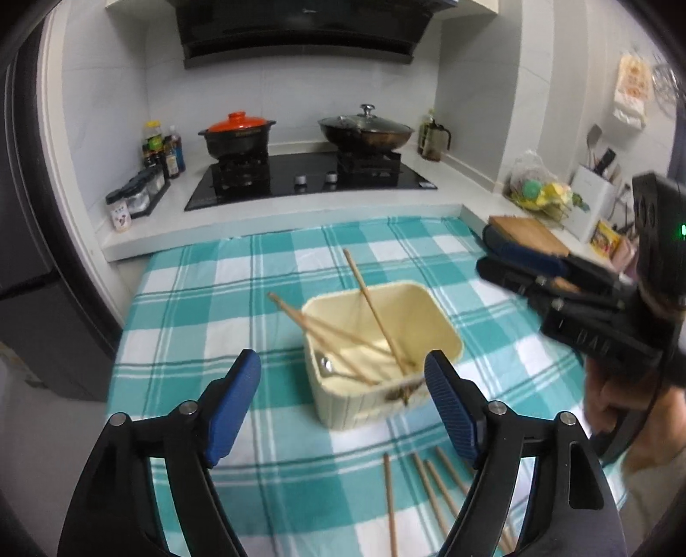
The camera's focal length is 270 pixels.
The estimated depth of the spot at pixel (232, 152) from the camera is 26.3 inches.
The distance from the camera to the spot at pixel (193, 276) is 19.3 inches.
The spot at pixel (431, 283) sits 20.1 inches from the camera.
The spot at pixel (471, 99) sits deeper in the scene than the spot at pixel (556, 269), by 23.9 inches.
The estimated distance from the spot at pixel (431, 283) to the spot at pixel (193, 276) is 19.1 inches.
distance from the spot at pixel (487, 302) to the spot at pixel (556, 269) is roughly 13.8 inches
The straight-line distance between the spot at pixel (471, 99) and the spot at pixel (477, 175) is 12.3 inches.
